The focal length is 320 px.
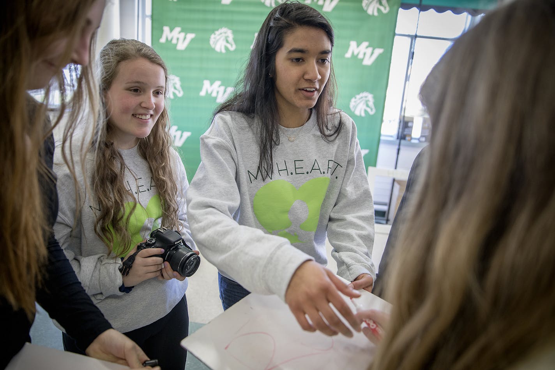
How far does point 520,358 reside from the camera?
0.38 m

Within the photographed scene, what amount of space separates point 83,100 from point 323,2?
276 cm

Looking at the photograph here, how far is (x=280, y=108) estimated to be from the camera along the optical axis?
1062 millimetres

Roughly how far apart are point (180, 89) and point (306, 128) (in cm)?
243

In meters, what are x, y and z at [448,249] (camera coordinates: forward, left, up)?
(0.39, -0.21, -0.08)

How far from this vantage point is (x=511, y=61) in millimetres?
369

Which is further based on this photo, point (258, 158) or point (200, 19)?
point (200, 19)

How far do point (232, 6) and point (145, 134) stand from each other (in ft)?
7.65

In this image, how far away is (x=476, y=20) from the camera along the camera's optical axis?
44 cm

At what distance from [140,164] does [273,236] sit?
72 cm

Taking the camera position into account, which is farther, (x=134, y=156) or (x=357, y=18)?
(x=357, y=18)

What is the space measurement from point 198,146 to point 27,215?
2646mm

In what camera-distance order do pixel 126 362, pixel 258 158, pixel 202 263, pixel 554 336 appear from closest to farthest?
pixel 554 336 → pixel 126 362 → pixel 258 158 → pixel 202 263

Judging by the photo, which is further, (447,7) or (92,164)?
(447,7)

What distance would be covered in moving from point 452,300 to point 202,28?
3.21m

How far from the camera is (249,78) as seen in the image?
109cm

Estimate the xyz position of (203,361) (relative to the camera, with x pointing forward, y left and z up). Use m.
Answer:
(0.58, 0.13, -0.32)

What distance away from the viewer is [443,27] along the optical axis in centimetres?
377

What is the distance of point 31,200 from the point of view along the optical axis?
0.59 metres

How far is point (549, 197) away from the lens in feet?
1.14

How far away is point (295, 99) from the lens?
3.31 feet

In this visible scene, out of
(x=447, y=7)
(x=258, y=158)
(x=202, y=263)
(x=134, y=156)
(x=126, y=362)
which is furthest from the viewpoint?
(x=447, y=7)

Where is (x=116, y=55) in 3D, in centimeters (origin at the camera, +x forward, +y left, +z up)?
(110, 55, 44)
